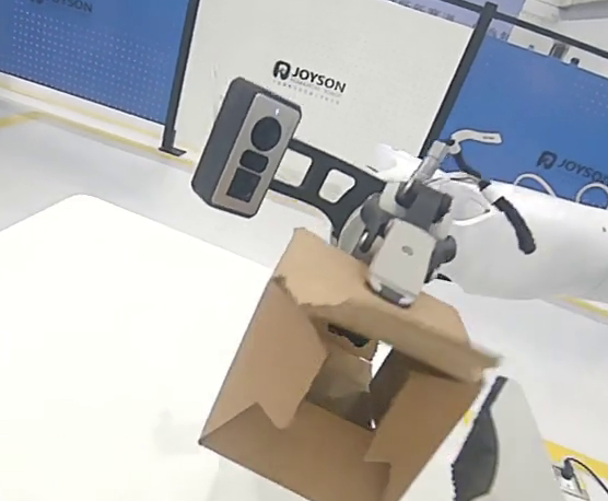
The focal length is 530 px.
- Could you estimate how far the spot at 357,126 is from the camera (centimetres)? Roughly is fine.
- Approx. 310 cm.
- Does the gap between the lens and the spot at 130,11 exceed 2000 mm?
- Yes.
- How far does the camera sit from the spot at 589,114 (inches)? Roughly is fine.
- Approx. 116 in.
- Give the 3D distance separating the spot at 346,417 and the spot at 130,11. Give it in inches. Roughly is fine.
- Approx. 129 in.
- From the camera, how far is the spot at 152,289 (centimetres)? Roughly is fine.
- Approx. 62 cm.
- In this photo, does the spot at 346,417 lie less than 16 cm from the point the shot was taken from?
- No.
